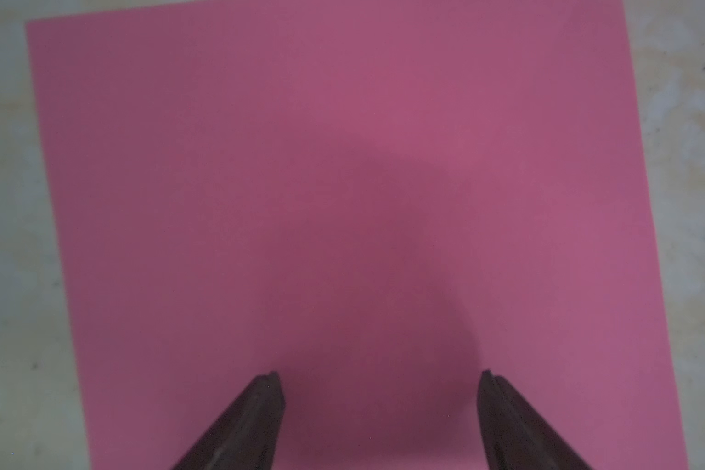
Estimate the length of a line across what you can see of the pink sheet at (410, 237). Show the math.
Real span ≈ 18.1 cm
Edge pixels: (65, 281), (649, 207)
Apparent span = √((649 − 65)² + (281 − 207)²) = 589 px
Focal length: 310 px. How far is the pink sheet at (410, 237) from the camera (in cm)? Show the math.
Distance = focal length × real span / apparent span = 310 × 18.1 / 589 = 9.5 cm
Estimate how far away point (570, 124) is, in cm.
9.8
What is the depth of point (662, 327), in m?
0.10
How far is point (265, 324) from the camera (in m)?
0.09
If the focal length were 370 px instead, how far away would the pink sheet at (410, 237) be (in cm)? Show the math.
Distance = focal length × real span / apparent span = 370 × 18.1 / 589 = 11.4 cm
